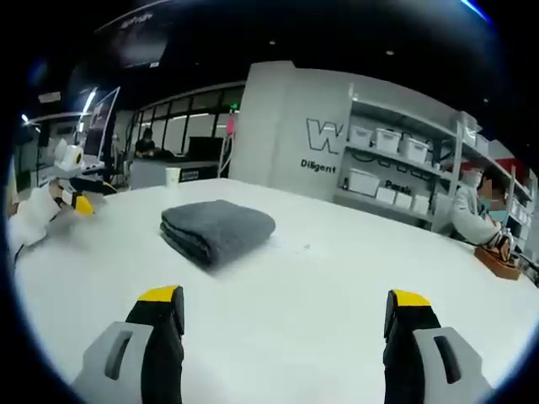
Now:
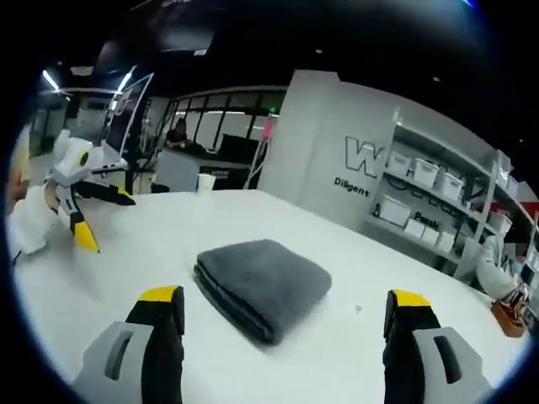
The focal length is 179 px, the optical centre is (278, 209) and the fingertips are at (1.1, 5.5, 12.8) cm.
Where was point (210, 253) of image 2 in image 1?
[172, 209]
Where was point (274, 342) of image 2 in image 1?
[219, 264]
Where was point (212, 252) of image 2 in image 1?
[174, 208]
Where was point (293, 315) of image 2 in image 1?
[239, 243]
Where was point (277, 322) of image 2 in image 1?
[222, 246]
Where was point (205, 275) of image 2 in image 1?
[167, 226]
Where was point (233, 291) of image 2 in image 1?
[187, 229]
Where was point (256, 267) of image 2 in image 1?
[208, 214]
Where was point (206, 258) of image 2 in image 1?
[168, 212]
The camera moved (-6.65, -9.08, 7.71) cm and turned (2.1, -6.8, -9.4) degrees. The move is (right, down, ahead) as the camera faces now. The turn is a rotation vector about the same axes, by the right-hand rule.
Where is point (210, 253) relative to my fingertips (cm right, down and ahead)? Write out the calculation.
Match in image 1: (172, 209)
Lens distortion: too large to triangulate
Estimated depth ≈ 28.1 cm
Right of the camera ≈ -11.4 cm
Down from the camera ≈ 7.5 cm
From the fingertips = (right, down, depth) − fingertips = (-11.4, 7.5, 28.1) − (1.1, 5.5, 12.8) = (-12.5, 2.0, 15.3) cm
If I closed now, would that point be between the fingertips? no
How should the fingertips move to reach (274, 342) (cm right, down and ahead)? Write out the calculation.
Match in image 1: (219, 264)
Lens distortion: too large to triangulate
Estimated depth ≈ 17.8 cm
Right of the camera ≈ -0.4 cm
Down from the camera ≈ 16.7 cm
From the fingertips = (right, down, depth) − fingertips = (-0.4, 16.7, 17.8) − (1.1, 5.5, 12.8) = (-1.5, 11.2, 5.0) cm
If I closed now, would that point be between the fingertips? no
